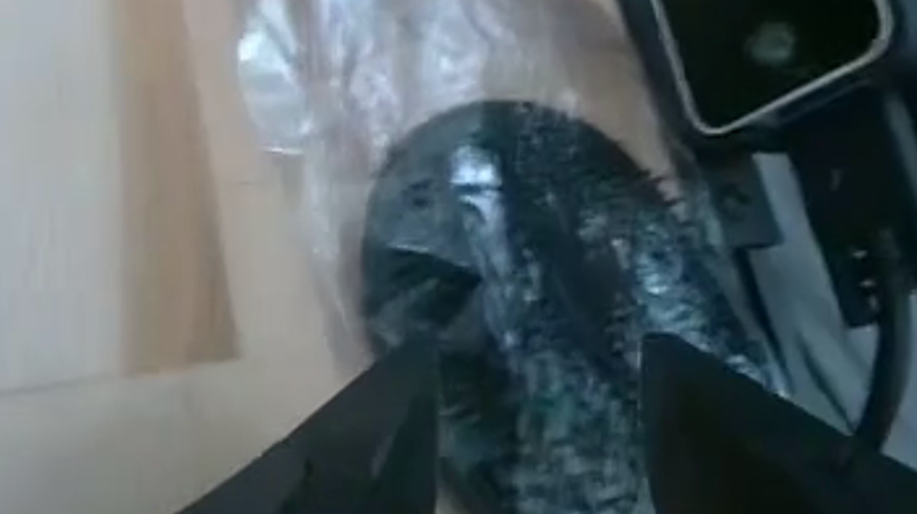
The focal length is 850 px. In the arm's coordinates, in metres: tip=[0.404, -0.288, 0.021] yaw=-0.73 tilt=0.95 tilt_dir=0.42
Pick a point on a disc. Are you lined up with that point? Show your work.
Disc: at (547, 335)
Where the gripper would land if it went straight down: (474, 410)
Offset right in the picture ≈ 0.012 m
Offset up in the picture ≈ 0.013 m
Picture right, in the arm's axes = (cos(yaw), sin(yaw)) = (cos(-0.73), sin(-0.73)) = (0.745, -0.667)
Picture up, in the arm's axes = (-sin(yaw), cos(yaw)) = (0.667, 0.745)
Move = offset right · picture right + offset up · picture up = 0.012 · (0.745, -0.667) + 0.013 · (0.667, 0.745) = (0.018, 0.002) m
Goal = tip + move = (0.404, -0.288) + (0.018, 0.002) = (0.422, -0.286) m
Distance to move = √(0.018² + 0.002²) = 0.018 m
Lined up (within 0.02 m)? 0.018 < 0.02, so yes
